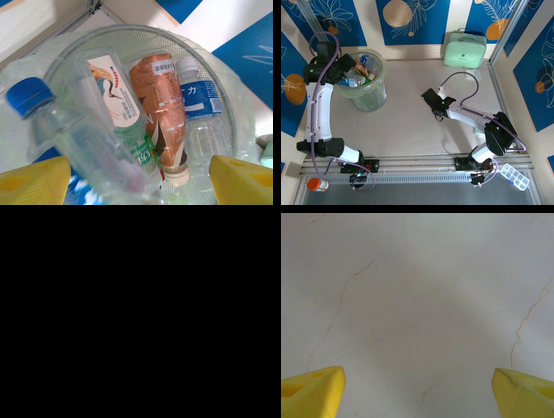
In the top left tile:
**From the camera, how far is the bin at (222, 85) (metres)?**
0.254 m.

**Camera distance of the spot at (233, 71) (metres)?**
0.244 m.

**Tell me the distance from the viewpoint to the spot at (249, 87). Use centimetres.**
51.9 cm.

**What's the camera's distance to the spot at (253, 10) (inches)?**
14.4 in.

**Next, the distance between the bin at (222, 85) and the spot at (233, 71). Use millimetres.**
24 mm.

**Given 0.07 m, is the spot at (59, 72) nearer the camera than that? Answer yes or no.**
No.

